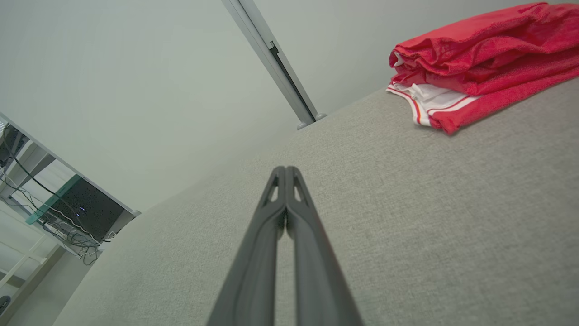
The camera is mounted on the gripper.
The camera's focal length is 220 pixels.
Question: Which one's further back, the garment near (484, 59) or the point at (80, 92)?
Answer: The point at (80, 92)

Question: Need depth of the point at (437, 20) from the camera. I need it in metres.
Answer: ~0.54m

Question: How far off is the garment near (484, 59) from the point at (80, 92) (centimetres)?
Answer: ~106cm

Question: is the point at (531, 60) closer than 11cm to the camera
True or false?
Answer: False

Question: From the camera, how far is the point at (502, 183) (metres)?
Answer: ~0.17m

